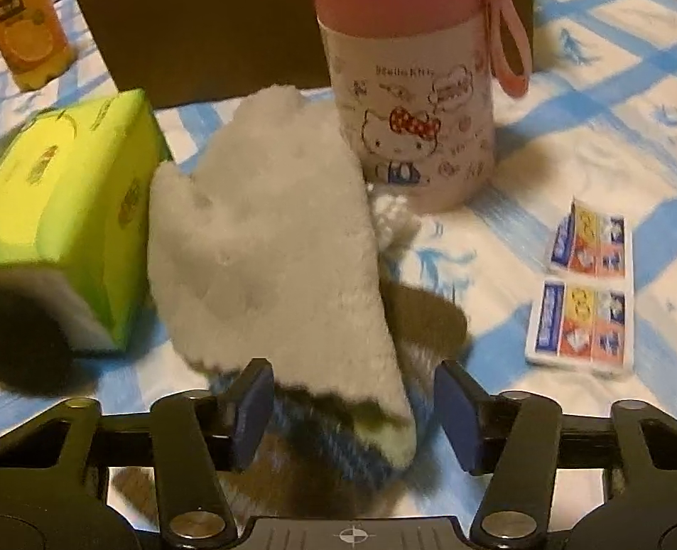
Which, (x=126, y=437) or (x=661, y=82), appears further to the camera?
(x=661, y=82)

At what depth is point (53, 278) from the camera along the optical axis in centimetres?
21.5

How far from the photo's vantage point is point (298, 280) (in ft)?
0.687

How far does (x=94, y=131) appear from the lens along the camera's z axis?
25.9cm

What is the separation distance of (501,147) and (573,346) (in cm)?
14.3

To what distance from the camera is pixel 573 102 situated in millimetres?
323

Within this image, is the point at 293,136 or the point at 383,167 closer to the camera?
the point at 383,167

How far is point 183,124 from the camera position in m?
0.396

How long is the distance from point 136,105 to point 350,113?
0.125m

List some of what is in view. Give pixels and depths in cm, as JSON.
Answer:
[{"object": "white fluffy cloth", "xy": [268, 250], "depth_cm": 22.7}, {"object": "striped sock", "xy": [325, 442], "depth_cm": 18.3}, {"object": "pink-lidded cup", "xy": [411, 86], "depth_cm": 22.9}]

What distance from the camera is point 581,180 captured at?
0.278m

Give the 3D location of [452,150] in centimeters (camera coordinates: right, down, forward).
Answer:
(5.7, -6.2, 25.8)

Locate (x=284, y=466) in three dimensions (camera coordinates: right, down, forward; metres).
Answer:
(-0.019, 0.067, 0.178)

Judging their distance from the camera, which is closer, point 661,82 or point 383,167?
point 383,167

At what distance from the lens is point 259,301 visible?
217mm

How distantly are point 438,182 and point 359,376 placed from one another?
0.135m

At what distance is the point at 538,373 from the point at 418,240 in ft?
0.315

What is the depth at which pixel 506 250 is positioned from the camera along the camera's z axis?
26.0cm
